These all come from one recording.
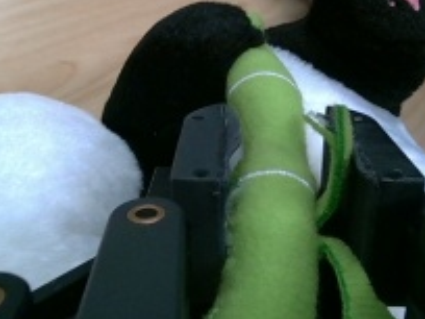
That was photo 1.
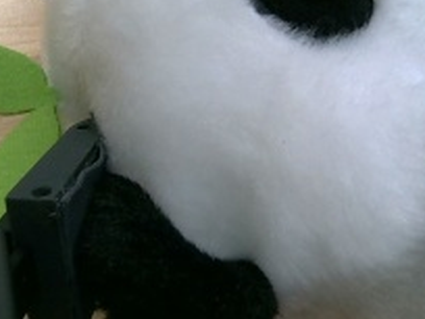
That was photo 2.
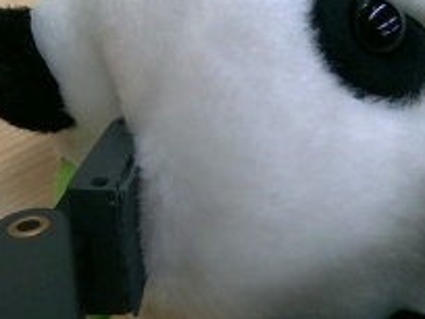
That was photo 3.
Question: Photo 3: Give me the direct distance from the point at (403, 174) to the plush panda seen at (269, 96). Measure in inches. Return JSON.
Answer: {"result_in": 1.0}

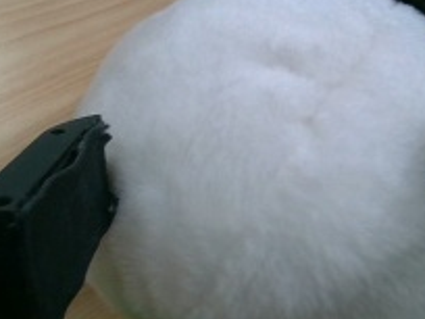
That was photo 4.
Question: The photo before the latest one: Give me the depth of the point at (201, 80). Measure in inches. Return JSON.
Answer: {"result_in": 2.9}

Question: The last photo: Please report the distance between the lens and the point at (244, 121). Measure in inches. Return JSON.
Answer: {"result_in": 4.3}

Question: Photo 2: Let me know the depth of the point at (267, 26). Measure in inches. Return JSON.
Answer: {"result_in": 3.0}

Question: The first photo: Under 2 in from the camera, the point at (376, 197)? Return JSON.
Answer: {"result": false}

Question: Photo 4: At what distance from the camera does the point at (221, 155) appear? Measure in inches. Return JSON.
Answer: {"result_in": 4.3}

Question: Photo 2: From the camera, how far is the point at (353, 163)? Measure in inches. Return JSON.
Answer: {"result_in": 2.8}

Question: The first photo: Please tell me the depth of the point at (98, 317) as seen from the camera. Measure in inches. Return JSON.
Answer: {"result_in": 2.1}

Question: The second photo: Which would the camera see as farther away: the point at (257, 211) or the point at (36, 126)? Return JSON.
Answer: {"result": "point at (36, 126)"}

